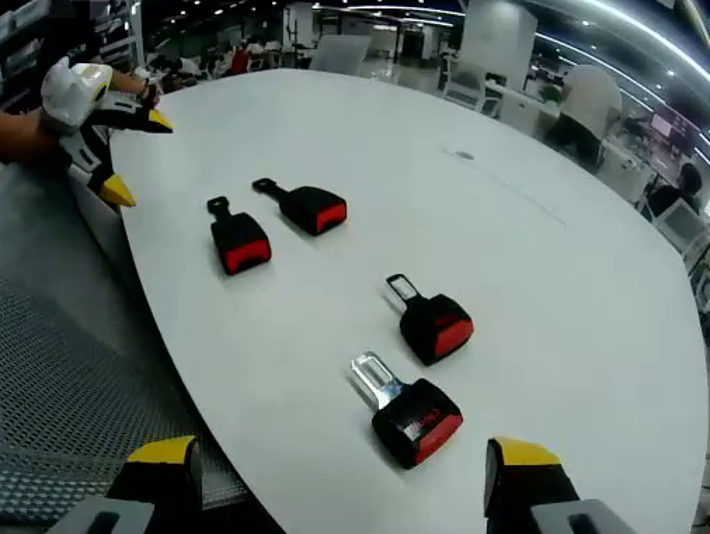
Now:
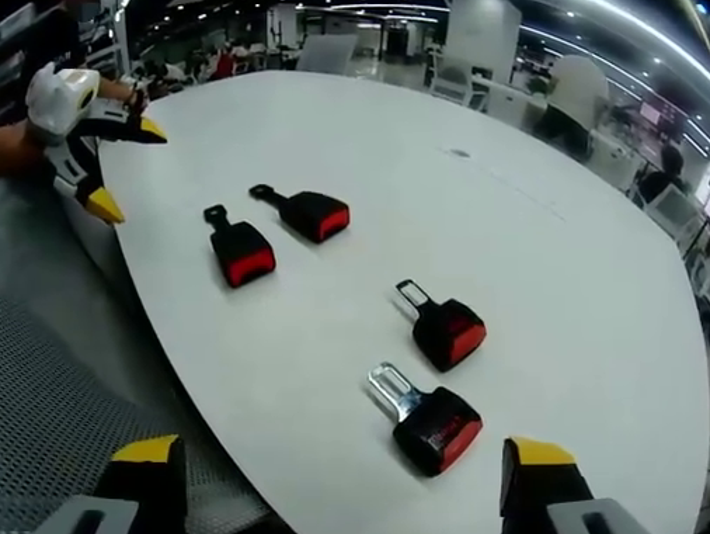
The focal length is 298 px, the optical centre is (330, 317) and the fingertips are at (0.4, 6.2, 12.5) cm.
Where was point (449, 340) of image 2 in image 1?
[434, 334]
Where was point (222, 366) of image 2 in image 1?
[214, 350]
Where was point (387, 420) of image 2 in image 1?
[368, 409]
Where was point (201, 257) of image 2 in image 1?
[201, 245]
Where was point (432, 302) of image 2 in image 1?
[421, 297]
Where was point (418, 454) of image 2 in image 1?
[395, 444]
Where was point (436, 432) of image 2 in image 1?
[413, 423]
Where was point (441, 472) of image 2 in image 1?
[417, 464]
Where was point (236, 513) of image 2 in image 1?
[211, 488]
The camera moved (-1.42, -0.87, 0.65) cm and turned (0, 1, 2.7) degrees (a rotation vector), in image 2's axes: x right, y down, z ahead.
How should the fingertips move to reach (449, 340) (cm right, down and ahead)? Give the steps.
Same point in image 1: (434, 334)
Lens distortion: too large to triangulate
Depth: about 21.8 cm
Right of the camera: about 9.3 cm
Down from the camera: about 1.8 cm
Offset = (right, down, depth) - fingertips = (9.3, 1.8, 21.8) - (0.4, 6.2, 12.5) = (8.9, -4.4, 9.3) cm
Would closing now pinch that exact spot? no
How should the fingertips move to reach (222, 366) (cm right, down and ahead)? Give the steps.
Same point in image 1: (214, 350)
Lens distortion: too large to triangulate
Depth: about 22.6 cm
Right of the camera: about -8.7 cm
Down from the camera: about 3.9 cm
Offset = (right, down, depth) - fingertips = (-8.7, 3.9, 22.6) - (0.4, 6.2, 12.5) = (-9.1, -2.3, 10.1) cm
Would closing now pinch that exact spot? no
